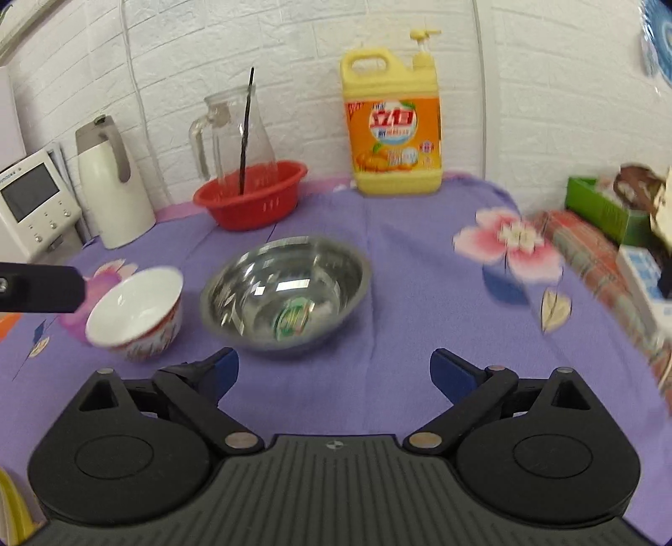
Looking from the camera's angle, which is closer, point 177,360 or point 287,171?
point 177,360

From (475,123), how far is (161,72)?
2.022 feet

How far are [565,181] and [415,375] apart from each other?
63.2cm

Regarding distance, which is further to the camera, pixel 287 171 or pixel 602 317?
pixel 287 171

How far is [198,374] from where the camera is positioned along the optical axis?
0.297ft

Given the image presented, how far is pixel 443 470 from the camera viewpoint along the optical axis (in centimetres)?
4.6

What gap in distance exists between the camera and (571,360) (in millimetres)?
184

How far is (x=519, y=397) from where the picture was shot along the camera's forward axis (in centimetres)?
7.6

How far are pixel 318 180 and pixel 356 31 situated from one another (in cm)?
29.0

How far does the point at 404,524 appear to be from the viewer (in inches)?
1.38

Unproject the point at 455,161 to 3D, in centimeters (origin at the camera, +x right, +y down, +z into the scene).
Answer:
(22.9, -21.7, 54.7)

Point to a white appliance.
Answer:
(32, 206)

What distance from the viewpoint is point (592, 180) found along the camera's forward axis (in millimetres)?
519

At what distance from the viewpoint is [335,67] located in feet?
1.50

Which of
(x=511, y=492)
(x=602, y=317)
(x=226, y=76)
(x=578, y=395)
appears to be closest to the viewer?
(x=511, y=492)

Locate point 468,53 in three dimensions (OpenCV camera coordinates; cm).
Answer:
(23.5, -39.6, 42.3)

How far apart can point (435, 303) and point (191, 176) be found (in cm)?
54.7

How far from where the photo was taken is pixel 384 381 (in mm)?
212
